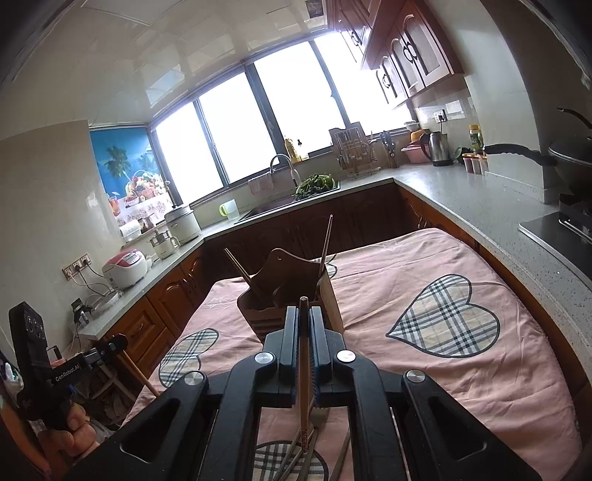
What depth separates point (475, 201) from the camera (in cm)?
55.2

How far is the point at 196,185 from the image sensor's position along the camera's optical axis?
2255 millimetres

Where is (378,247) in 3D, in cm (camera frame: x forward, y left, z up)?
(63.9, -22.7, 1.8)

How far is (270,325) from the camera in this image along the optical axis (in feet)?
1.20

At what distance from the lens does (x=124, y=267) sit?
1.06 meters

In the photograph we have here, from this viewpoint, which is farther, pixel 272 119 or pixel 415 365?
pixel 272 119

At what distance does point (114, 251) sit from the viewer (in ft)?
4.33

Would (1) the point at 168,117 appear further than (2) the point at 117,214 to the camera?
Yes

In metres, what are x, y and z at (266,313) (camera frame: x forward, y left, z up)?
(0.352, 0.055, -0.094)

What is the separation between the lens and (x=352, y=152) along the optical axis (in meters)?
1.55

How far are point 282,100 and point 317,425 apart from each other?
89.63 inches

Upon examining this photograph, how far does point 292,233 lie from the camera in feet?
4.97

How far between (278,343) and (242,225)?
4.988ft

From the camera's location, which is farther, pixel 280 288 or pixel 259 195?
pixel 259 195

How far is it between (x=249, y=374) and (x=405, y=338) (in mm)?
337

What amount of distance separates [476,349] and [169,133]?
9.582 feet

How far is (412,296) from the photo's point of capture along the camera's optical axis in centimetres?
40.8
